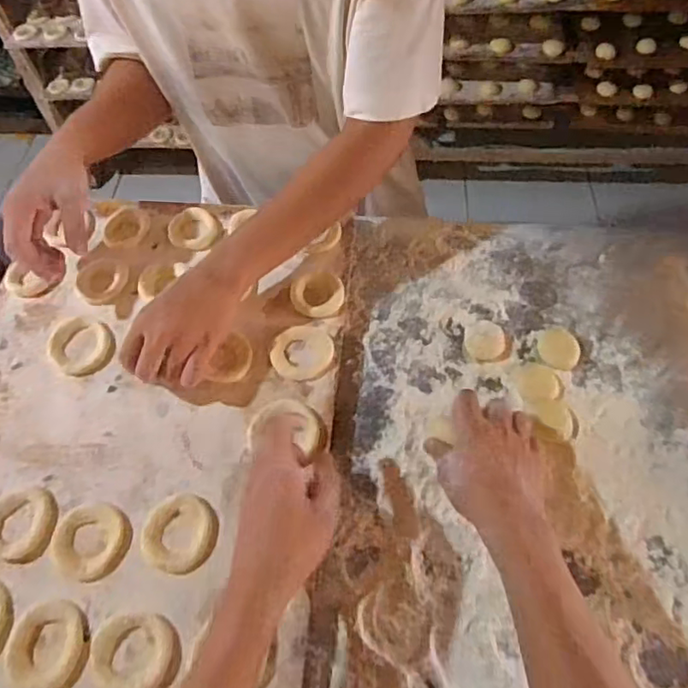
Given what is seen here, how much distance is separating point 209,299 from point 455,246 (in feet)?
1.039

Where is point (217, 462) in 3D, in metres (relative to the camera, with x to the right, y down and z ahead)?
(-0.125, 0.108, 0.617)

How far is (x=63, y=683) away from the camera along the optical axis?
545 millimetres

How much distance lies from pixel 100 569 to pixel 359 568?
0.234 metres

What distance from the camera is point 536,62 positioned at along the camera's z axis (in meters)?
1.474

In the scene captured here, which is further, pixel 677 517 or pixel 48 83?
pixel 48 83

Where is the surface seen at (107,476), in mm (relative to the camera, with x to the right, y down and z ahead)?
(-234, 121, 616)

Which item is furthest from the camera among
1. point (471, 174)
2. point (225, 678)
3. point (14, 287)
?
point (471, 174)

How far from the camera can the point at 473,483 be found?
0.510 metres

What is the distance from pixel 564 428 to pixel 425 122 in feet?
3.869

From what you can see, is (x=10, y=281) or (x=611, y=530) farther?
(x=10, y=281)

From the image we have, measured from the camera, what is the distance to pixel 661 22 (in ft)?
4.506

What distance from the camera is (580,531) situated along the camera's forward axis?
596mm

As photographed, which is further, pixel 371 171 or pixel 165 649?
pixel 371 171

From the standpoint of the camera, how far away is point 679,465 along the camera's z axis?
2.027 ft

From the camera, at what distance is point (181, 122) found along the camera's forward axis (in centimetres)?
76.3

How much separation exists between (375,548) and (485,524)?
0.137 m

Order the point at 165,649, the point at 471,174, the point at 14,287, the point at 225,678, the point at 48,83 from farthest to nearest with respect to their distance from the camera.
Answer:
the point at 471,174 > the point at 48,83 > the point at 14,287 > the point at 165,649 > the point at 225,678

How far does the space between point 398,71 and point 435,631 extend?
52.2cm

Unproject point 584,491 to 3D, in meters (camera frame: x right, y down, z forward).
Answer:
(0.224, 0.129, 0.603)

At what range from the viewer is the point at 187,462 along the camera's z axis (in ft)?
2.027

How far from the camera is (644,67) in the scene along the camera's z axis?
145.5 cm

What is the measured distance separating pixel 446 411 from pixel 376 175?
0.850 ft
